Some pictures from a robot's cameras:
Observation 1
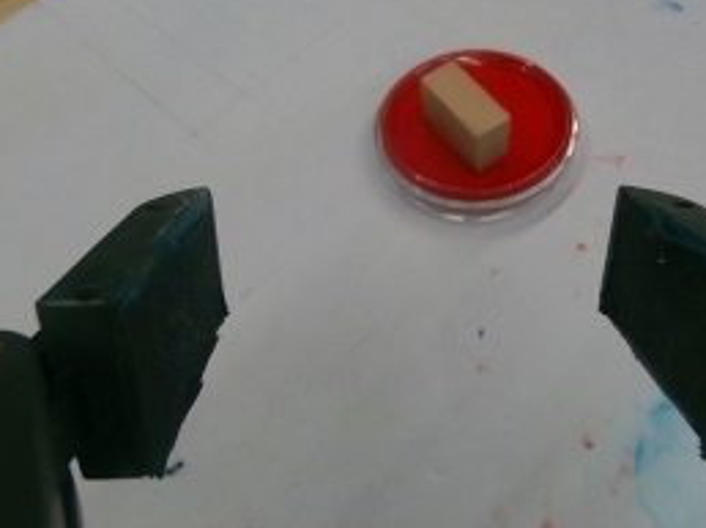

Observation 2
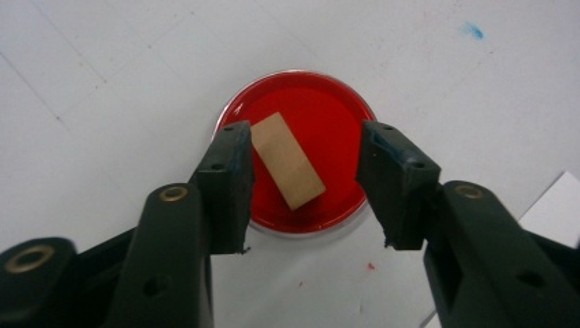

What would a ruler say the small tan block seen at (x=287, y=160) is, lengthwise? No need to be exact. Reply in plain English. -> The overall length of the small tan block seen at (x=287, y=160) works out to 3 centimeters.
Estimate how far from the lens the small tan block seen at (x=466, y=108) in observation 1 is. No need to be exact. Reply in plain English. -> Along the camera's viewing axis, the small tan block seen at (x=466, y=108) in observation 1 is 21 centimeters out.
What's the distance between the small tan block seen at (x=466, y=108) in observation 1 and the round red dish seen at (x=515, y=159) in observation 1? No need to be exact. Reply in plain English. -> Taking depth into account, the small tan block seen at (x=466, y=108) in observation 1 and the round red dish seen at (x=515, y=159) in observation 1 are 3 centimeters apart.
